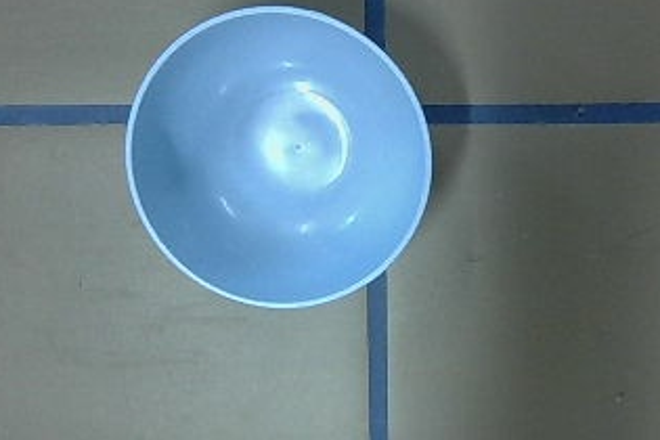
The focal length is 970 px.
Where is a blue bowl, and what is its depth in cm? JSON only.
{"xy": [279, 139], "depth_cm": 48.2}
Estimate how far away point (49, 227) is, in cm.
49.8
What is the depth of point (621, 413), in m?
0.51
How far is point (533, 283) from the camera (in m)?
0.50
